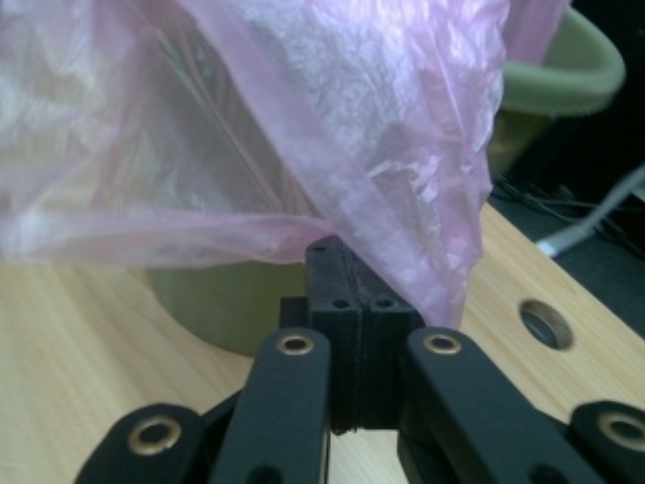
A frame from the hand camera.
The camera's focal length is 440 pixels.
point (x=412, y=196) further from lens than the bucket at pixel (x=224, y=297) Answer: no
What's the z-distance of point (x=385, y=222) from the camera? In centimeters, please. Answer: Somewhere near 10.4 centimeters.
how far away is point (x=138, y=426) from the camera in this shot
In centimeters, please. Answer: Looks like 5.7 centimeters.
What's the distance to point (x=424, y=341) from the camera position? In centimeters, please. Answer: Roughly 7.4 centimeters from the viewpoint.
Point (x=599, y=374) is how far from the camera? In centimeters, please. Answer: It's 34.3 centimeters away.
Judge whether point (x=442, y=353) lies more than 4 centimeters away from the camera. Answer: yes
